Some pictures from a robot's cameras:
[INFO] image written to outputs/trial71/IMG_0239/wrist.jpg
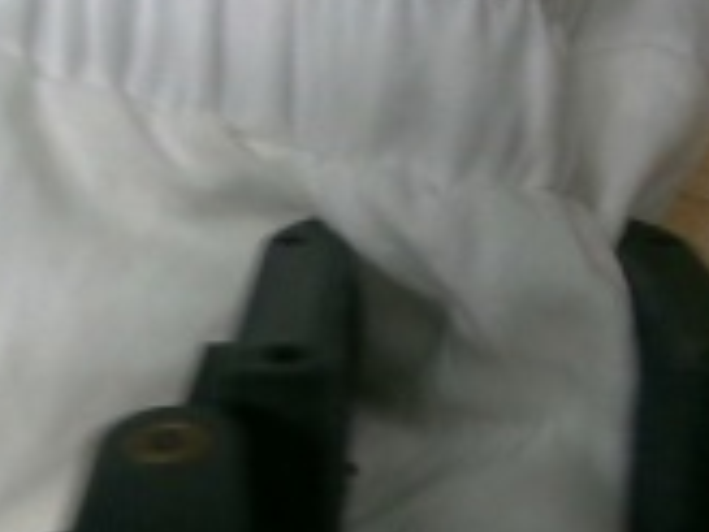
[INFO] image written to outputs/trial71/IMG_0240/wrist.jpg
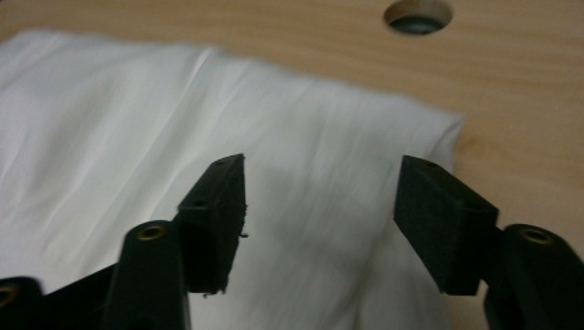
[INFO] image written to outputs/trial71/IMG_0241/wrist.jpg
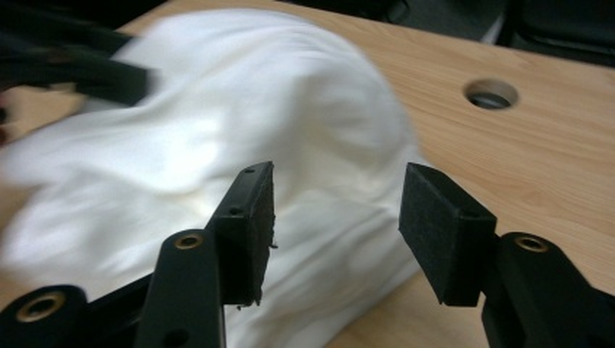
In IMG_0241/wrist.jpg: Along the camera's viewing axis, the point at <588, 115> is 27.8 centimeters out.
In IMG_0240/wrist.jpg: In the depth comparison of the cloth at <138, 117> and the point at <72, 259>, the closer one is the point at <72, 259>.
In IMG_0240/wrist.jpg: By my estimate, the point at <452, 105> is 18.1 centimeters from the camera.
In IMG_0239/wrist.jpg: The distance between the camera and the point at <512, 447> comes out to 9.0 centimeters.
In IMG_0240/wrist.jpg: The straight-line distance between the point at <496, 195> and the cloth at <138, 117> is 24.3 centimeters.
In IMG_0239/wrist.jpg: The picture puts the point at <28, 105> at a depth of 12.8 centimeters.
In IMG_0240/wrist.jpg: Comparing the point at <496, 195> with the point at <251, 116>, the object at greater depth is the point at <251, 116>.
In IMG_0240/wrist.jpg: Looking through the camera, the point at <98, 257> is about 17.8 centimeters away.
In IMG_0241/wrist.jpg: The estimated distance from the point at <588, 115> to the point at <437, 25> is 147.3 centimeters.
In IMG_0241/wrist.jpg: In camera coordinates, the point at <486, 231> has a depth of 7.0 centimeters.
